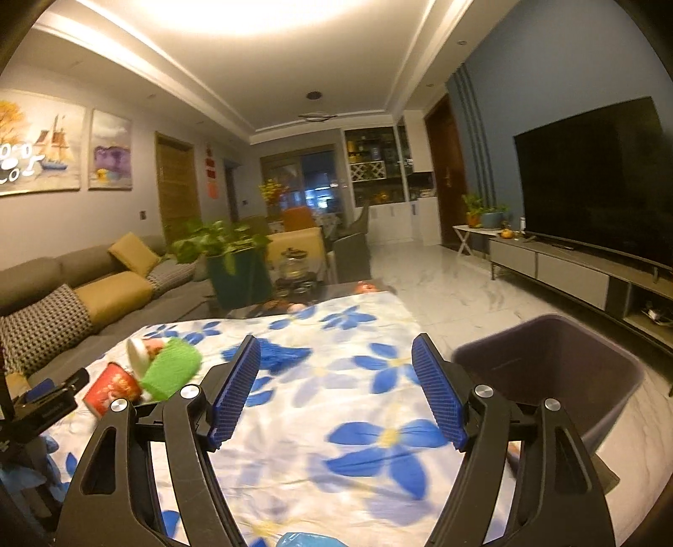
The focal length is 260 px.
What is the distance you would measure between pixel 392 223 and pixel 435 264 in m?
2.049

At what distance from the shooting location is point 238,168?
15.848ft

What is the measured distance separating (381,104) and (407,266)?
3.047 metres

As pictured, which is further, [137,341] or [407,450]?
[137,341]

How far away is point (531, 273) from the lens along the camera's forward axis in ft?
4.799

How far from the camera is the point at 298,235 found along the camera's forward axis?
7.198 feet

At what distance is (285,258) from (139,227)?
2.027m

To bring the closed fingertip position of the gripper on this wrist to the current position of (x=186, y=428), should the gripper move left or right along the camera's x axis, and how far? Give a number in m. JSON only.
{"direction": "left", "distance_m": 0.043}

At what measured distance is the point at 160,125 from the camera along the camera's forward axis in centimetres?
220.6

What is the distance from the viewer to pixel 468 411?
0.066m

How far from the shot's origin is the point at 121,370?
0.823ft

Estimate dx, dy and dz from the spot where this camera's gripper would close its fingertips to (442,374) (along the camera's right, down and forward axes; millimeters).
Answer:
(36, -2, -47)

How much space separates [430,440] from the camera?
17.3 cm

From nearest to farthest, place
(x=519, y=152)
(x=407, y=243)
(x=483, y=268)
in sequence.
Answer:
(x=519, y=152) → (x=483, y=268) → (x=407, y=243)

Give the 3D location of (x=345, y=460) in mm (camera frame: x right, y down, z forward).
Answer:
(7, 147, 169)

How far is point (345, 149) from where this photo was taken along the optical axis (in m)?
4.616

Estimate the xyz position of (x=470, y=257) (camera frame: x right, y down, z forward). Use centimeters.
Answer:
(166.8, -23.6, 293.4)

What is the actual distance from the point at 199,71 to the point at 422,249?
154.88 inches

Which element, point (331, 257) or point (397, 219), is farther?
point (397, 219)

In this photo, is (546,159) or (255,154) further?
(255,154)

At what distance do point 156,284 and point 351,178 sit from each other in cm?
403.2

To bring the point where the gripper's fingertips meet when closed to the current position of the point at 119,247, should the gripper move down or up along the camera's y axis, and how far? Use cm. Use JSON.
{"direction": "up", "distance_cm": 25.7}

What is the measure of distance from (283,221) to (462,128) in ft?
8.534

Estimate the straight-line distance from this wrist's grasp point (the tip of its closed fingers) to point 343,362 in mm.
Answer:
191

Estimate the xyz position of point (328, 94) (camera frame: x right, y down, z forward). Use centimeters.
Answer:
(-12.0, -277.1, 326.7)

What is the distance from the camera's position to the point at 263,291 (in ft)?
2.280

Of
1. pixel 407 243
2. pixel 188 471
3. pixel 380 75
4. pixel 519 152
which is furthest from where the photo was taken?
pixel 407 243
